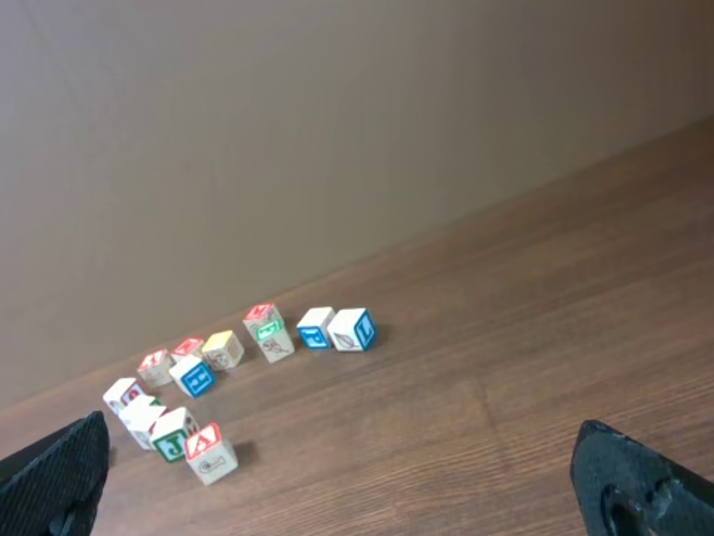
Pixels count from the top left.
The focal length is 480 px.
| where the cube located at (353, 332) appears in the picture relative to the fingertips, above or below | Above. |
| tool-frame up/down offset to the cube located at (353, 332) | Down 16.7cm. |
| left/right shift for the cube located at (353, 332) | Right 0.9cm. |
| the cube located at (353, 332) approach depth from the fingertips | 30.6cm. |
